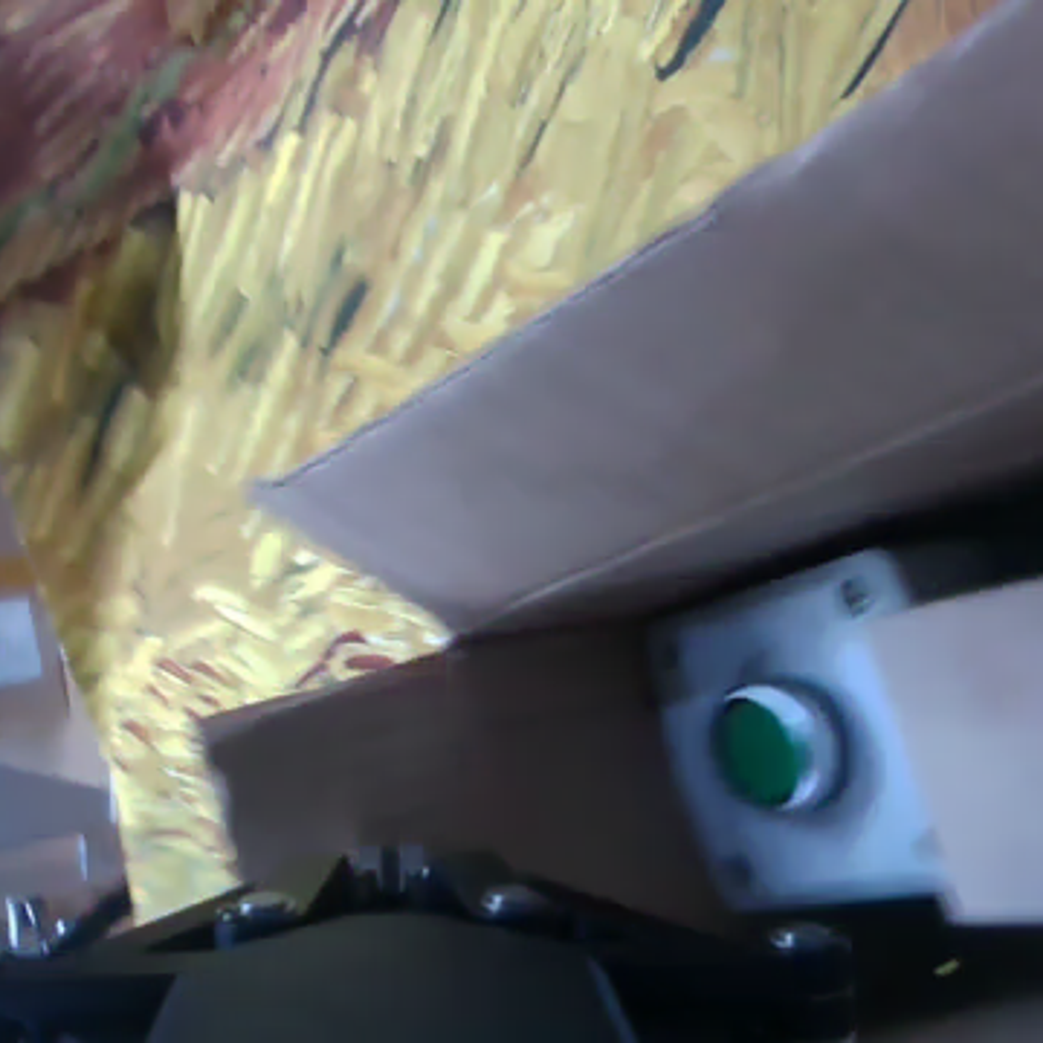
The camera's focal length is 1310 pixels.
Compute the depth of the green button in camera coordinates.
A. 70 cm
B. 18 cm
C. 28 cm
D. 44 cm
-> C.
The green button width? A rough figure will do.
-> 2 cm
